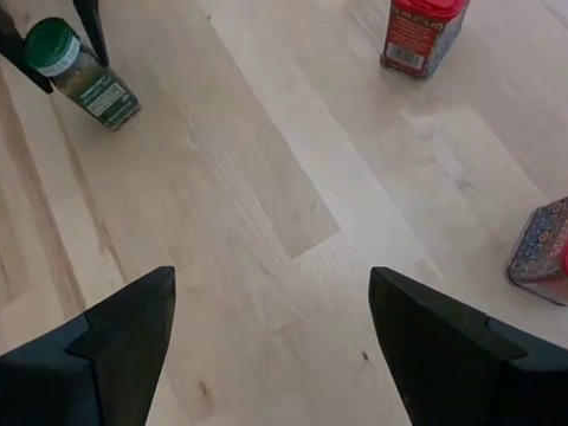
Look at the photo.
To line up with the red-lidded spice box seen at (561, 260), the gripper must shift right.
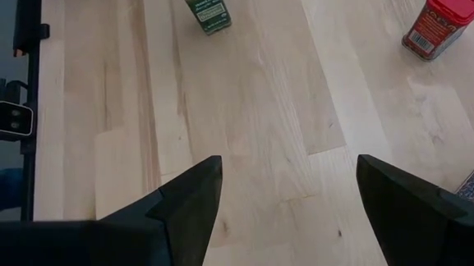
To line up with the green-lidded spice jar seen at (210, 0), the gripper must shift left.
